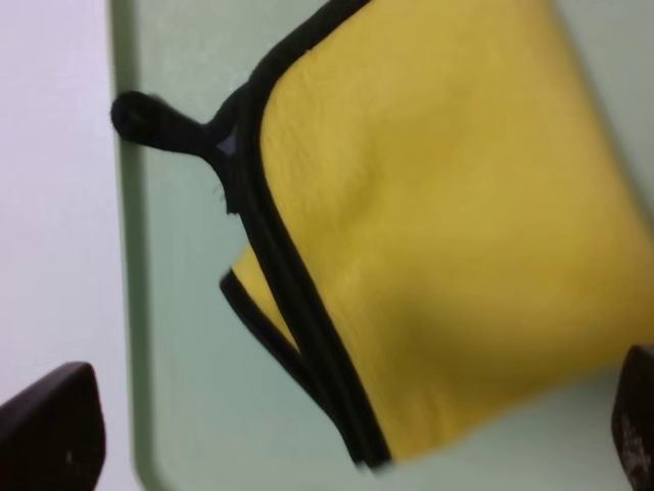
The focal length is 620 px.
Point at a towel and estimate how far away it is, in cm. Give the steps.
Location: (439, 235)
Opposite edges: (225, 296), (603, 125)
Apparent size = sqrt((603 - 225)^2 + (296 - 125)^2) = 415 px
Physical size ≈ 16.6 cm
Distance from the camera = focal length * physical size / apparent size = 620 * 16.6 / 415 = 24.8 cm
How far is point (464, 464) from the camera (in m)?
0.28
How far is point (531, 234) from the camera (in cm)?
23.8
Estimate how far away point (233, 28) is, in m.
0.25
